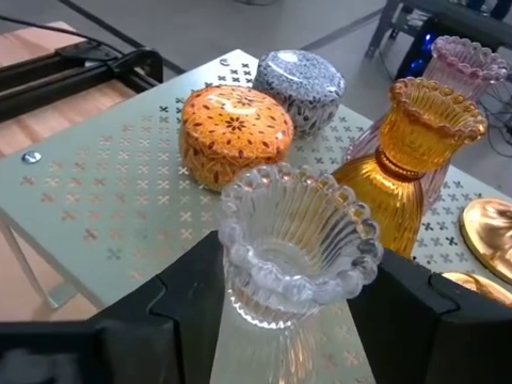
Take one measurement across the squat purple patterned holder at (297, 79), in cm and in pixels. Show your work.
Actual span ≈ 6.2 cm
Opposite edges: (271, 52), (331, 119)
Apparent span = √((331 - 271)² + (119 - 52)²) = 90 px
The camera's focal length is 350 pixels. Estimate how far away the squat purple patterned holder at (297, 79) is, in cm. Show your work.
Depth = focal length × actual span / apparent span = 350 × 6.2 / 90 = 24.1 cm
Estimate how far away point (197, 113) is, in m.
0.182
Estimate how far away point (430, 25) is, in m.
2.439
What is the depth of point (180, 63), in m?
2.309
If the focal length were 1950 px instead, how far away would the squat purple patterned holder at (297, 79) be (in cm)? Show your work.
Depth = focal length × actual span / apparent span = 1950 × 6.2 / 90 = 134.3 cm
